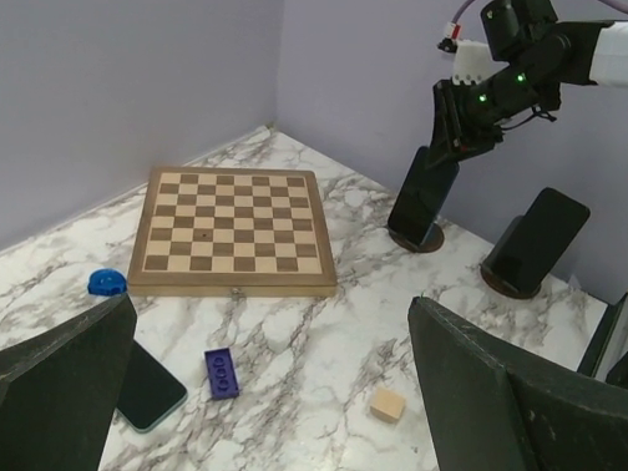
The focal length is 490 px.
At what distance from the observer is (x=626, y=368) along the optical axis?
0.508 metres

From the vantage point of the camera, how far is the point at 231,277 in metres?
0.675

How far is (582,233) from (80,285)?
0.770 m

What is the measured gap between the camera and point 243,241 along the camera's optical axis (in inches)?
28.90

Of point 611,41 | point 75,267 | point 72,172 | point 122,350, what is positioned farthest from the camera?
point 72,172

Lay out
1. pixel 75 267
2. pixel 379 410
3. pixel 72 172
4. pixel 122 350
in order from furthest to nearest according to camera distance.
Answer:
pixel 72 172, pixel 75 267, pixel 379 410, pixel 122 350

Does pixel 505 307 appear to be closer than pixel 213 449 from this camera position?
No

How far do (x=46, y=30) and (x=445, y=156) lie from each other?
1.785 ft

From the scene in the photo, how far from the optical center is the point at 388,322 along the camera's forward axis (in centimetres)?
68.2

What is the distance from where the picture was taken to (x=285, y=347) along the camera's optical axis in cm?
62.7

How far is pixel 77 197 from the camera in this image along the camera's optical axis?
0.760 metres

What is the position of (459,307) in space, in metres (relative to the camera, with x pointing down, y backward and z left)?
(0.105, -0.721, -0.212)

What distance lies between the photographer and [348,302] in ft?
2.300

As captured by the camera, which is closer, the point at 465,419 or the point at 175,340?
the point at 465,419

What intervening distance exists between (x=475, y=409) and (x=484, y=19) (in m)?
0.586

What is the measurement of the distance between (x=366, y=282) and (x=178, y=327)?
0.283 m

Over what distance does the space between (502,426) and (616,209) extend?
790mm

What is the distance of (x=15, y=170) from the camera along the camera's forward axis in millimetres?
655

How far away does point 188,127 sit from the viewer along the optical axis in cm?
88.5

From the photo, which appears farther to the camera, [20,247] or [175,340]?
[20,247]

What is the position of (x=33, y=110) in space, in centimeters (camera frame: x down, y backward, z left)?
(-16.8, -63.6, 37.6)

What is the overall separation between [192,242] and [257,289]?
127 mm

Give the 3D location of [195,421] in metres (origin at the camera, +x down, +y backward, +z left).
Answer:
(0.208, -0.533, 0.133)
